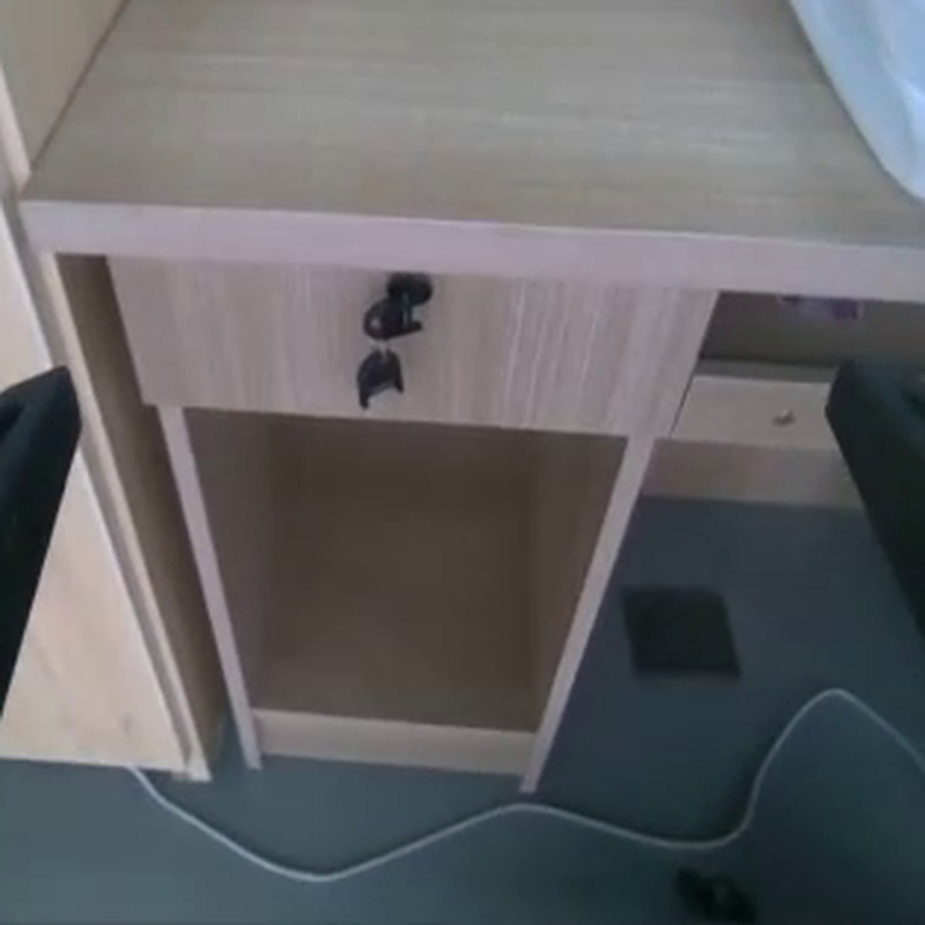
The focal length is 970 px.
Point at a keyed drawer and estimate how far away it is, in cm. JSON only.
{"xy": [525, 354], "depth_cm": 45.7}
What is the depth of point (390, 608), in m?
0.86
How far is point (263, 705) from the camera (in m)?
0.81
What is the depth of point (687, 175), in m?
0.41
